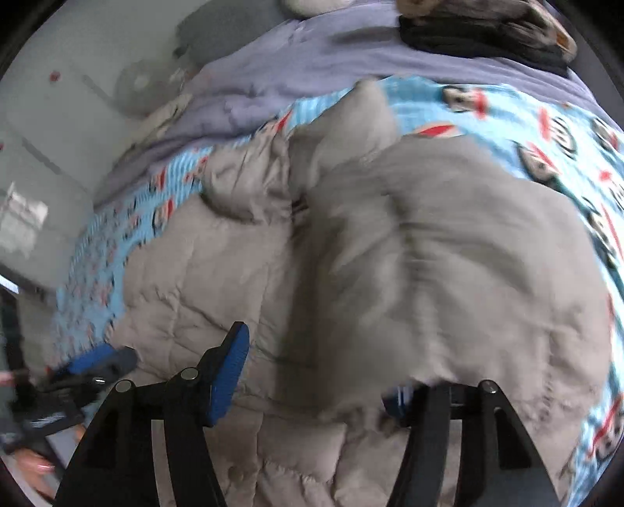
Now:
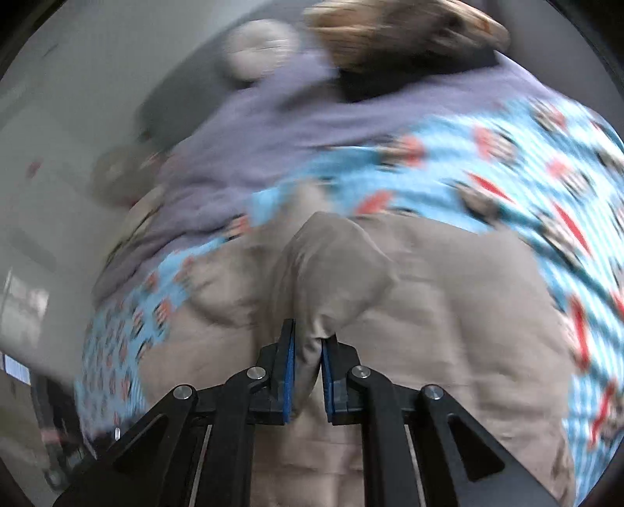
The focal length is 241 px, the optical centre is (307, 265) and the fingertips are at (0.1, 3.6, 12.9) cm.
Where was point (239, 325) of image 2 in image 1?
[254, 217]
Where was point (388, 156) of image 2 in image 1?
[454, 99]
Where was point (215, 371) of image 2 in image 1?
[213, 270]
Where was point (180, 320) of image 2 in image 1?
[183, 215]
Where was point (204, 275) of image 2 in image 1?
[223, 159]
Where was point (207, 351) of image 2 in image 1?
[207, 245]
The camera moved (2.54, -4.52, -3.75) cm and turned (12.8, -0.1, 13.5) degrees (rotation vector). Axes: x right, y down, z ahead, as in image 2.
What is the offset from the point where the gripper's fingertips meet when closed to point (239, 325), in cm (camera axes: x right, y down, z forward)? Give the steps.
In image 1: (254, 217)
Lens distortion: too large to triangulate
Depth by eye ~ 23.9 cm
Right of the camera ~ -7.1 cm
Down from the camera ~ 6.3 cm
From the fingertips = (right, down, depth) - fingertips = (-7.1, 6.3, 23.9) - (0.1, 3.6, 12.9) = (-7.2, 2.7, 11.0) cm
Between the fingers? no
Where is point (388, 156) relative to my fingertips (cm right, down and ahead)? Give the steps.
In image 1: (454, 99)
Lens distortion: too large to triangulate
Depth by eye ~ 27.6 cm
Right of the camera ~ 10.6 cm
Down from the camera ~ -14.1 cm
From the fingertips = (right, down, depth) - fingertips = (10.6, -14.1, 27.6) - (0.1, 3.6, 12.9) = (10.5, -17.7, 14.7) cm
Between the fingers? no
